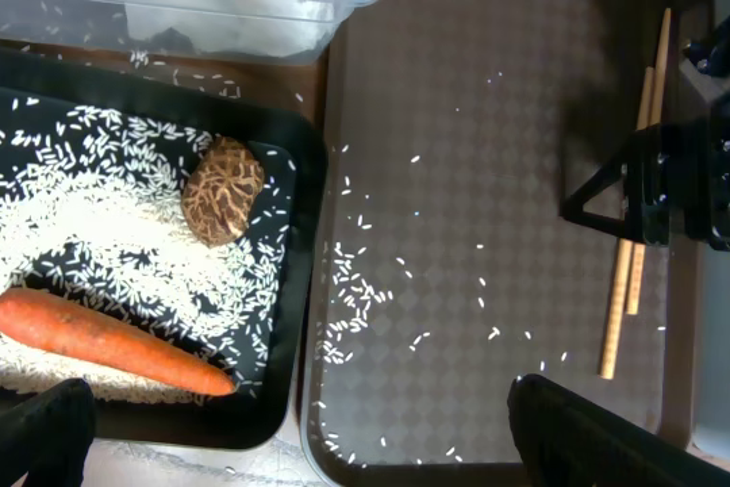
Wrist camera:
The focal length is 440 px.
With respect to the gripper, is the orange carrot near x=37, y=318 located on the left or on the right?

left

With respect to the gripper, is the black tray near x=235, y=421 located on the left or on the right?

left

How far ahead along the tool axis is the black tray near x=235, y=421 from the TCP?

~5 inches

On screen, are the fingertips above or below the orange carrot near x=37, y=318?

below

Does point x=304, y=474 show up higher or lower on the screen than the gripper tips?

lower

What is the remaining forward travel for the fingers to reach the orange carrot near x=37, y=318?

~5 inches

